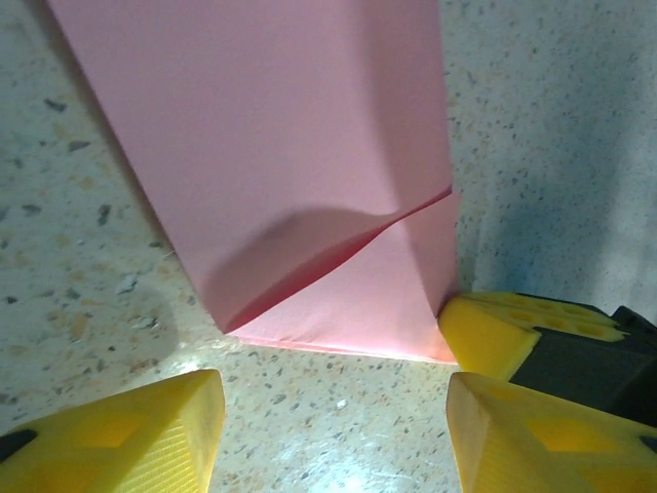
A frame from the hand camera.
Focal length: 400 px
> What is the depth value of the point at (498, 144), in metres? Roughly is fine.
0.17 m
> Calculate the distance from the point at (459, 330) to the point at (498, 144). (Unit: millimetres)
79 mm
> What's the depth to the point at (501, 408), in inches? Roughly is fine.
3 in
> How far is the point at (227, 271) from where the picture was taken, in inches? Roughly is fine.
4 in
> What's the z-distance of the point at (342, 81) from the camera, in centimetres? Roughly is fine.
11 cm
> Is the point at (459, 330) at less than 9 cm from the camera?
No
